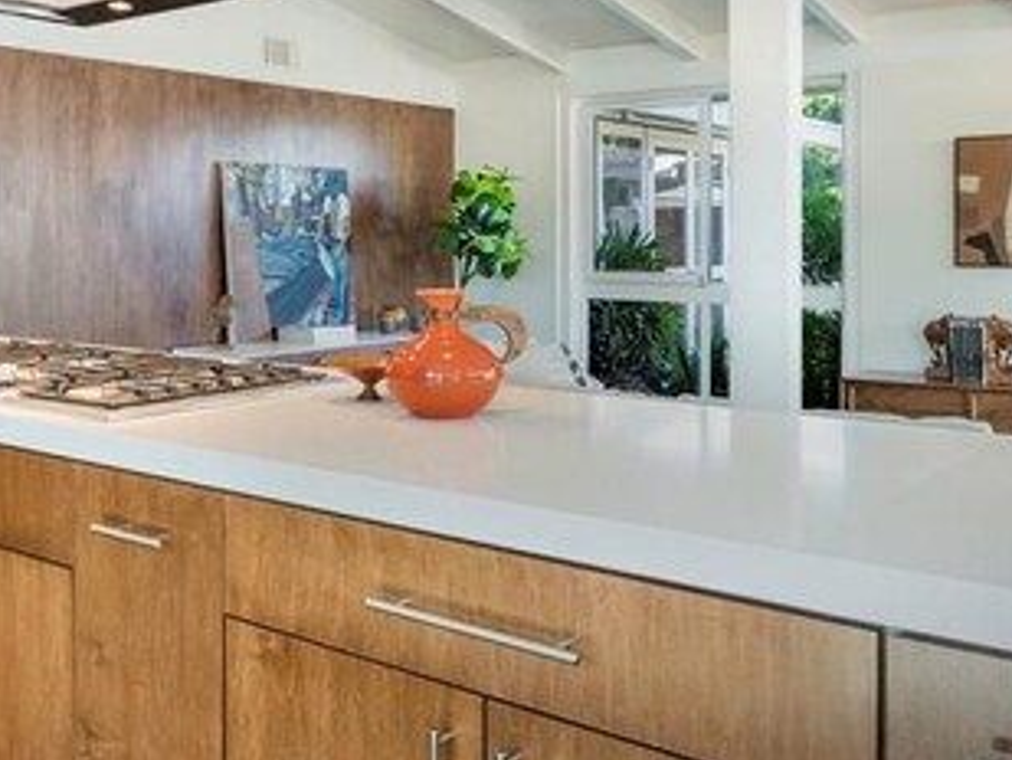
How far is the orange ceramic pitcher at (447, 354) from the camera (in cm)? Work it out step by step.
Edges: (461, 289), (409, 414)
Physical span ~ 21.8 cm
Span in pixels = sqrt((461 - 409)**2 + (414 - 289)**2) = 135 px
Focal length ~ 1170 px
Depth = focal length * physical span / span in pixels = 1170 * 21.8 / 135 = 188.9 cm
